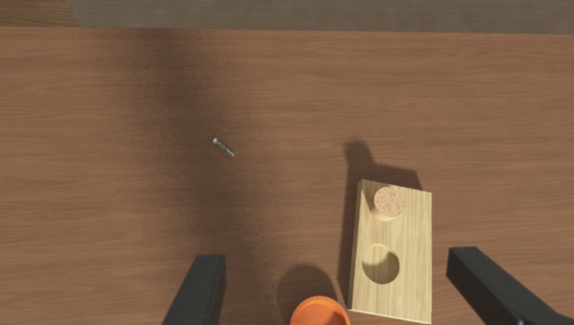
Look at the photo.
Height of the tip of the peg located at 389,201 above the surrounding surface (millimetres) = 15
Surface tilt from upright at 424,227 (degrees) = 90
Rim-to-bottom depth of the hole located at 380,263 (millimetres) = 9
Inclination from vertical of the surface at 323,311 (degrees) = 90
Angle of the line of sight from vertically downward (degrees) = 23
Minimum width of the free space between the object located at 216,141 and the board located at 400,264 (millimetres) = 125
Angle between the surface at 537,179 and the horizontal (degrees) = 0
